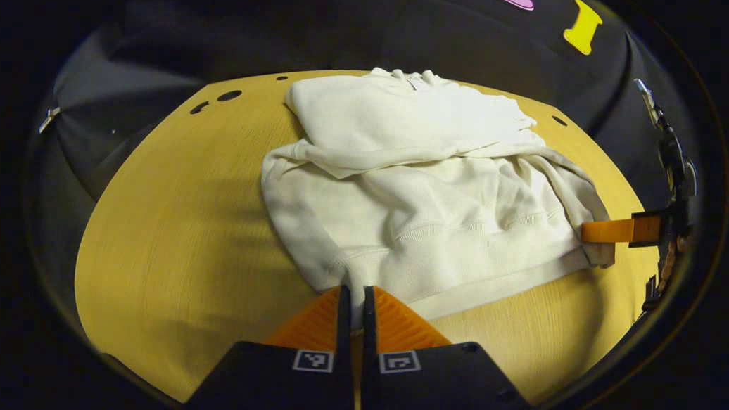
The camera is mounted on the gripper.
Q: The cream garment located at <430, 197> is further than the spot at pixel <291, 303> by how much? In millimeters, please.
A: About 30 millimetres
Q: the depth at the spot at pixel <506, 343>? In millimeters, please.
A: About 113 millimetres
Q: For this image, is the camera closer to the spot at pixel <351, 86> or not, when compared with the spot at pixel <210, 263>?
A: No
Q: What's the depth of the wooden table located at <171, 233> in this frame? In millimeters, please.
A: About 160 millimetres
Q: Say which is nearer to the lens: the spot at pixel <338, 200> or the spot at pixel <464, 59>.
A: The spot at pixel <338, 200>
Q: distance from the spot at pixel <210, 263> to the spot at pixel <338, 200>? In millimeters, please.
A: About 127 millimetres
